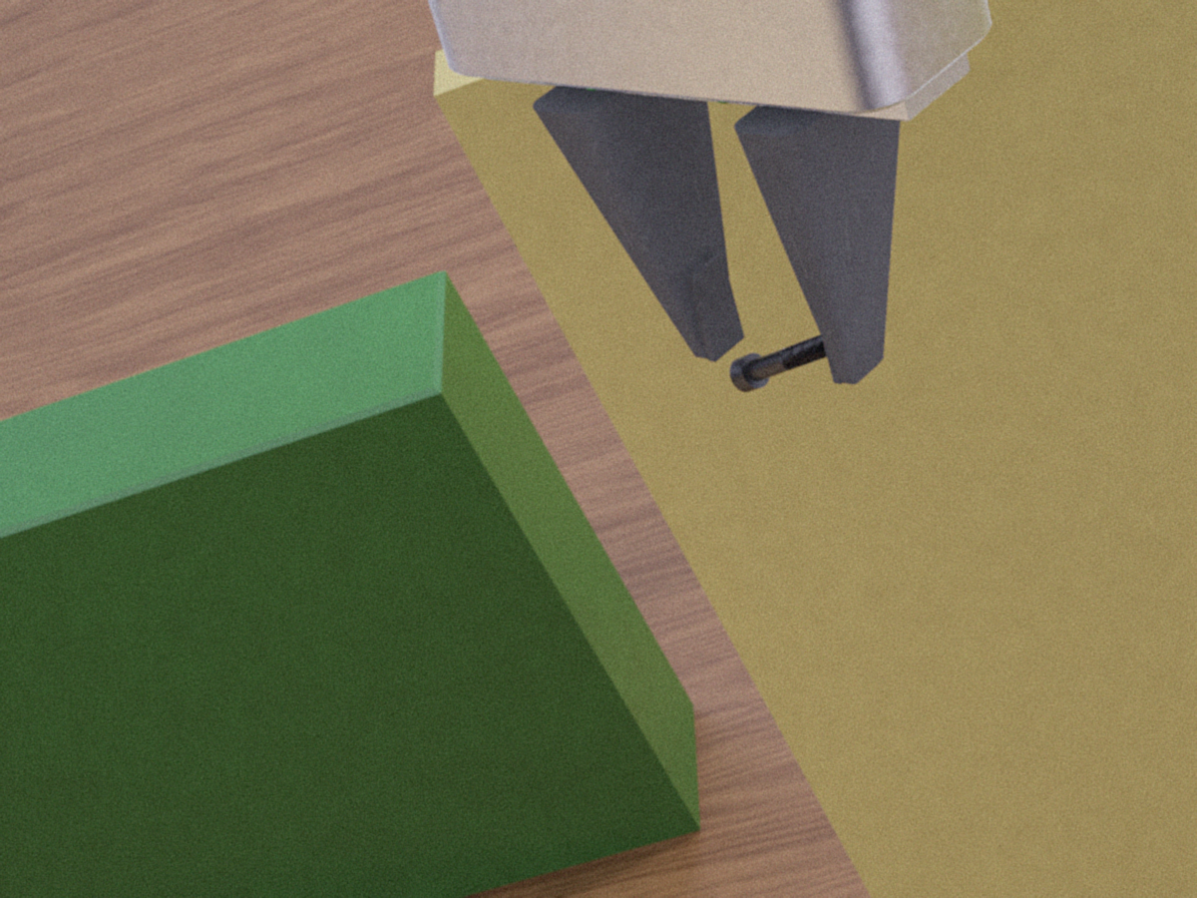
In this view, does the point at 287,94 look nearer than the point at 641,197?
No

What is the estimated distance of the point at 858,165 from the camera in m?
0.553

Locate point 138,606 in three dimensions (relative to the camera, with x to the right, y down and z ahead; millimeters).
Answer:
(-321, 110, 1988)

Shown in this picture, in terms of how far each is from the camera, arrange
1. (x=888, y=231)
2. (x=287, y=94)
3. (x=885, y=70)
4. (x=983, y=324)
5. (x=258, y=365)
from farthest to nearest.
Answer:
1. (x=287, y=94)
2. (x=258, y=365)
3. (x=983, y=324)
4. (x=888, y=231)
5. (x=885, y=70)

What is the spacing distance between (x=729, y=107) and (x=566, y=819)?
1.460 metres

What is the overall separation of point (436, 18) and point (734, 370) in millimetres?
98

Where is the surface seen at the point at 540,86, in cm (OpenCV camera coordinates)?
(-1.5, -9.3, 72.7)

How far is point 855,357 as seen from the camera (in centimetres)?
57.6

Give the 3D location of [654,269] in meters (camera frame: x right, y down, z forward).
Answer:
(0.012, -0.037, 0.591)

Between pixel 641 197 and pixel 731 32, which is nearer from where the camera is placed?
pixel 731 32

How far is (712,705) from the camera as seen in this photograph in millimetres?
2249

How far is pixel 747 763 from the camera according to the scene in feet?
7.186

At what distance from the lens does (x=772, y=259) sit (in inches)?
30.15

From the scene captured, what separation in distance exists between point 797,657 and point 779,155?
1.156 ft

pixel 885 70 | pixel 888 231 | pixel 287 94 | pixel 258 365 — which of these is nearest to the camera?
pixel 885 70

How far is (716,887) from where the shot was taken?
2114 millimetres

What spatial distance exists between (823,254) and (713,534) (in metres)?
0.286

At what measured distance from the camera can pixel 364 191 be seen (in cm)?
297.9

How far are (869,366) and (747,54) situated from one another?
8.4cm

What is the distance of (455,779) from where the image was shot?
2.113 m

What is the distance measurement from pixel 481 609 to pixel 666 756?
22.1 centimetres

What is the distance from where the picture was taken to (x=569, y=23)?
1.813 feet
